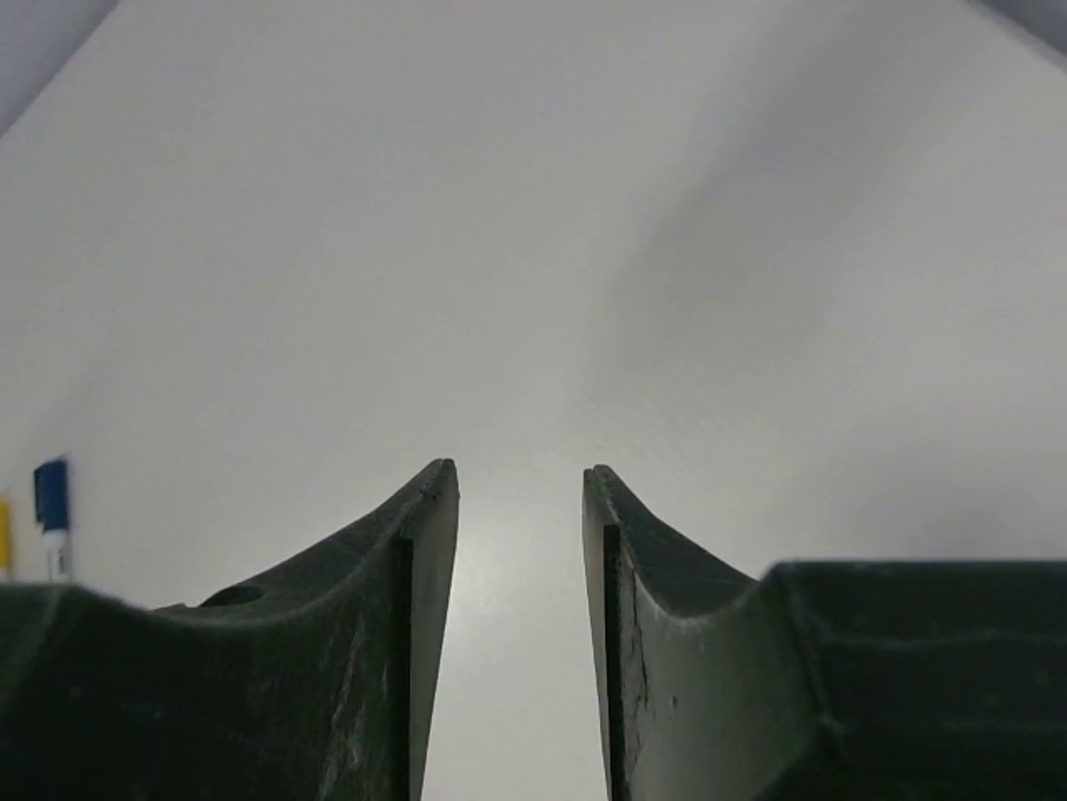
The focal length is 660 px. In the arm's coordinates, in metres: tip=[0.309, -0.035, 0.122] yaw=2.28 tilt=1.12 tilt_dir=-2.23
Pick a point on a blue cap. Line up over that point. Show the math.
Blue cap: at (50, 476)
Spot straight below the gripper: (650, 495)
Gap right in the image ~ -0.339 m
Gap up in the image ~ 0.012 m
Image right, in the arm's axes = (cos(yaw), sin(yaw)) = (cos(2.28), sin(2.28)) = (-0.651, 0.759)
Image up, in the arm's axes = (-sin(yaw), cos(yaw)) = (-0.759, -0.651)
Move = gap right * image right + gap up * image up = -0.339 * (-0.651, 0.759) + 0.012 * (-0.759, -0.651) = (0.212, -0.265) m
New position = tip + move = (0.309, -0.035) + (0.212, -0.265) = (0.521, -0.300) m
Length of the move = sqrt(0.212**2 + (-0.265)**2) = 0.339 m
Lined up before the move (within 0.02 m)? 0.339 >= 0.02, so no
